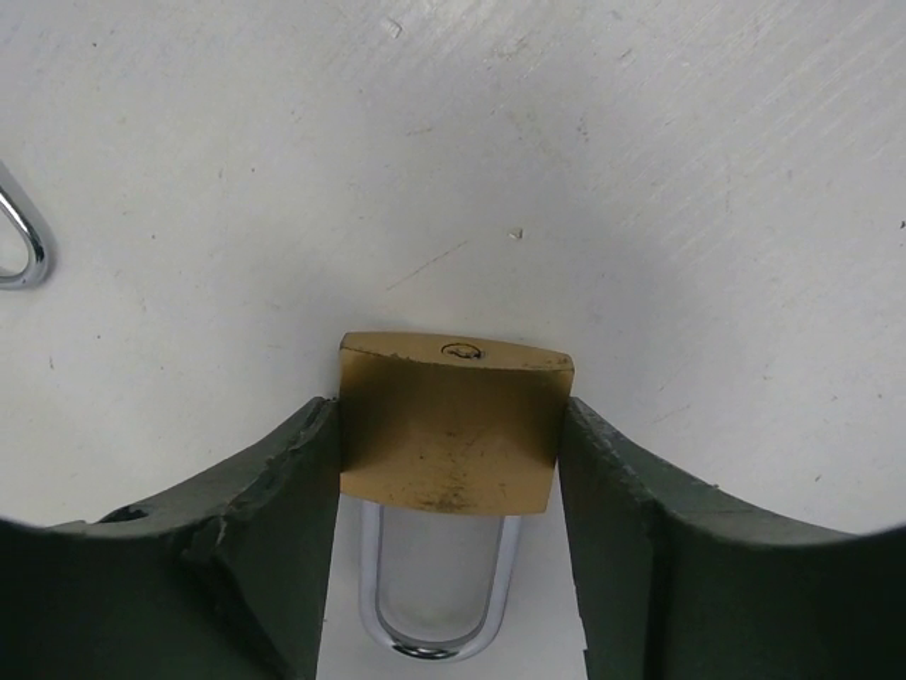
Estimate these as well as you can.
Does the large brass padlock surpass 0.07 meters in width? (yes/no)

no

